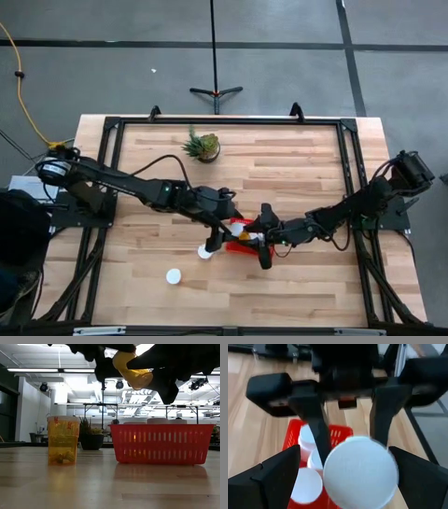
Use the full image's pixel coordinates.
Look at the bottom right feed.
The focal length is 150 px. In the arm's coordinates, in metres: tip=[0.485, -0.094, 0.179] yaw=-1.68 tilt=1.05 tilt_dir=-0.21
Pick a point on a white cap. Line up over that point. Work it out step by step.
White cap: at (360, 470)
Where the gripper would land: (346, 453)
Gap right in the picture ≈ 0.004 m
Gap up in the picture ≈ -0.019 m
Picture right, in the arm's axes = (cos(yaw), sin(yaw)) = (cos(-1.68), sin(-1.68)) = (-0.109, -0.994)
Picture up, in the arm's axes = (-sin(yaw), cos(yaw)) = (0.994, -0.109)
Move = gap right * picture right + gap up * picture up = 0.004 * (-0.109, -0.994) + (-0.019) * (0.994, -0.109) = (-0.019, -0.002) m
Target = tip + move = (0.485, -0.094) + (-0.019, -0.002) = (0.466, -0.096) m
Distance to move = sqrt((-0.019)^2 + (-0.002)^2) = 0.019 m
Already lined up (within 0.02 m)? 0.019 < 0.02, so yes
